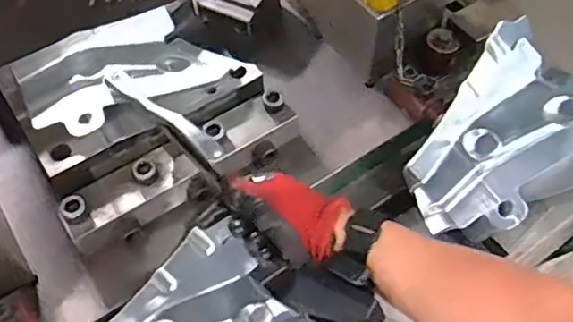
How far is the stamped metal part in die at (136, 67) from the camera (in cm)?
66.2
